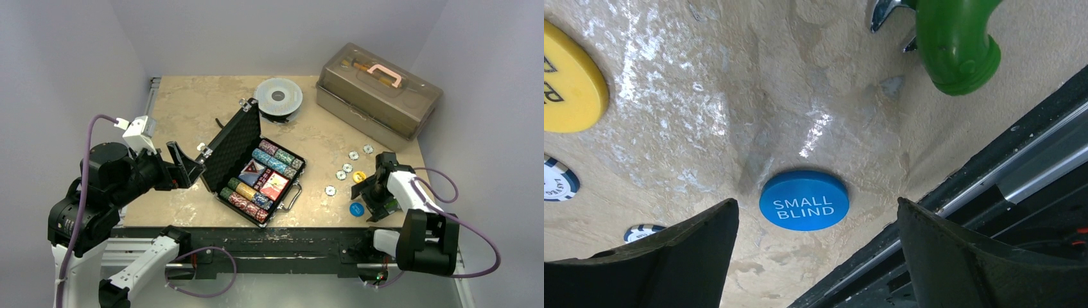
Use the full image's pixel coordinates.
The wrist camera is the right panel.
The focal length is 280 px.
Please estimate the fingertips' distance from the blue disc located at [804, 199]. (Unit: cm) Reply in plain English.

Around 0.8cm to the blue disc located at [804, 199].

